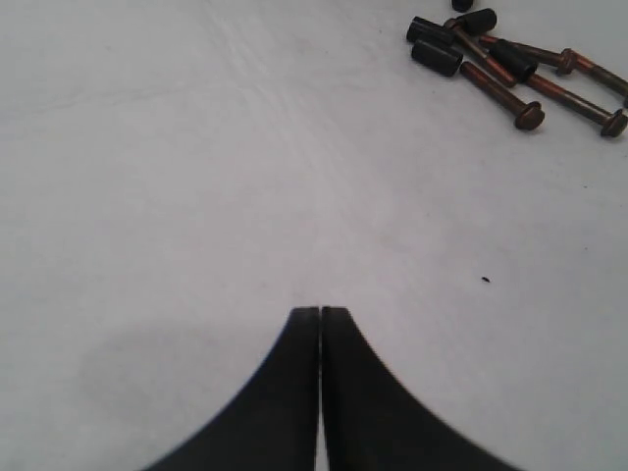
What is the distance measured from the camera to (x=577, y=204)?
0.930 ft

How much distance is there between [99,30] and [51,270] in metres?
0.184

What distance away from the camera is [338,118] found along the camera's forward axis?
0.301 metres

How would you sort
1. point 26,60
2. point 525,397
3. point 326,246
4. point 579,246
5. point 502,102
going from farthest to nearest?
point 502,102 → point 26,60 → point 579,246 → point 326,246 → point 525,397

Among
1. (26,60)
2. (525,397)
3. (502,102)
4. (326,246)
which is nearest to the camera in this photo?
(525,397)

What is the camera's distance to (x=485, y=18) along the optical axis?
375 millimetres

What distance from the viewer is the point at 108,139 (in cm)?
26.2

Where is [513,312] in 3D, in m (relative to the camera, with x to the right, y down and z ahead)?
(0.094, 0.046, 0.231)

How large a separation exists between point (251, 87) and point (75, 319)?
17.4cm

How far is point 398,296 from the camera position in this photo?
0.743ft

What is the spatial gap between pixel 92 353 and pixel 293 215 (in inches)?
4.31

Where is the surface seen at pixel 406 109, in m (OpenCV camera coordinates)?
(0.060, -0.069, 0.317)

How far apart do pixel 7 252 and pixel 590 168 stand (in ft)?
1.059

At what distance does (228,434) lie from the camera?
6.7 cm

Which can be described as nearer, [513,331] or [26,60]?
[513,331]

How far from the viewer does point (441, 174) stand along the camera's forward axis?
28.3 centimetres

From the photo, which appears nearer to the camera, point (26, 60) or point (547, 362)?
point (547, 362)

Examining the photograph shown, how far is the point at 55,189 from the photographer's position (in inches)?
9.30

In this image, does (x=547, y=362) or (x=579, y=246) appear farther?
(x=579, y=246)

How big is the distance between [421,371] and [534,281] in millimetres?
82

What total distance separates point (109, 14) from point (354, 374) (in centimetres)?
33.4

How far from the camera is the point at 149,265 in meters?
0.218

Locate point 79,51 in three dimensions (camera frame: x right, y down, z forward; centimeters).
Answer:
(-14.6, -10.2, 30.5)
